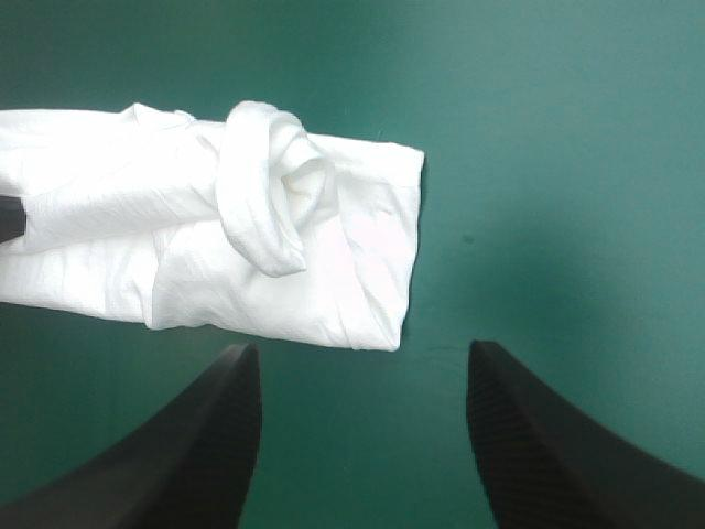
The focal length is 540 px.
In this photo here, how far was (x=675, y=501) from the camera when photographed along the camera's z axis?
6.3cm

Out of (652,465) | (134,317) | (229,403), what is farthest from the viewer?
(134,317)

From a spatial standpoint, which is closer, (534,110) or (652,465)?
(652,465)

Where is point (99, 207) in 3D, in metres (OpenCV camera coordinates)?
(-0.135, -0.017, 0.293)

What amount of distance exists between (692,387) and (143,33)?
0.328 m

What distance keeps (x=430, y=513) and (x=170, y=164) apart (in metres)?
0.218

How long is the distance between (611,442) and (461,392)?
18.5 centimetres

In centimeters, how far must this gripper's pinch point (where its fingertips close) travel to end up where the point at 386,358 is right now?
15.1

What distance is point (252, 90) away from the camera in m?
0.293

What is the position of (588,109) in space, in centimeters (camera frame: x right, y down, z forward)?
(10.4, -5.7, 24.0)

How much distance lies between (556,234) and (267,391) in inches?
6.58

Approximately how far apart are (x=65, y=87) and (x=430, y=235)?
0.241m

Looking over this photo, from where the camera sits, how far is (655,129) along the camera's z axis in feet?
0.760

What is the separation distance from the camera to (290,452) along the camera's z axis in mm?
287

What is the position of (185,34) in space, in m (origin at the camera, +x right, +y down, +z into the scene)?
(-0.093, -0.114, 0.307)

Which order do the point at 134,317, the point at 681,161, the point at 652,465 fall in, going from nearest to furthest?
the point at 652,465 → the point at 681,161 → the point at 134,317

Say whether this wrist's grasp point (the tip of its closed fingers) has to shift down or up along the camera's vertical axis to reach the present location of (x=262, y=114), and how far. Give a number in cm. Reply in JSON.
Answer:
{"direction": "up", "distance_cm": 8.2}

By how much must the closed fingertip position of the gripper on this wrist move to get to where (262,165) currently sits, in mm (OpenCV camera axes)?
(-35, -60, 84)

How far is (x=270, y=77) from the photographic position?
290 mm

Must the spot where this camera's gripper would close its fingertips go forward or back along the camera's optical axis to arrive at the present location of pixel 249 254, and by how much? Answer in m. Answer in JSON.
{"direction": "forward", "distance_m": 0.087}

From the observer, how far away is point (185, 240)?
0.293 meters

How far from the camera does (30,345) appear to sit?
345 millimetres

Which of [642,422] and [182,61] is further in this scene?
[182,61]

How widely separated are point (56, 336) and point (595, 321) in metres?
0.306

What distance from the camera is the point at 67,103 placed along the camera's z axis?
33.3cm

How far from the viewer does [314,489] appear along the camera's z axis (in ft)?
0.928

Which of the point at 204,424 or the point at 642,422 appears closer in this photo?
the point at 204,424
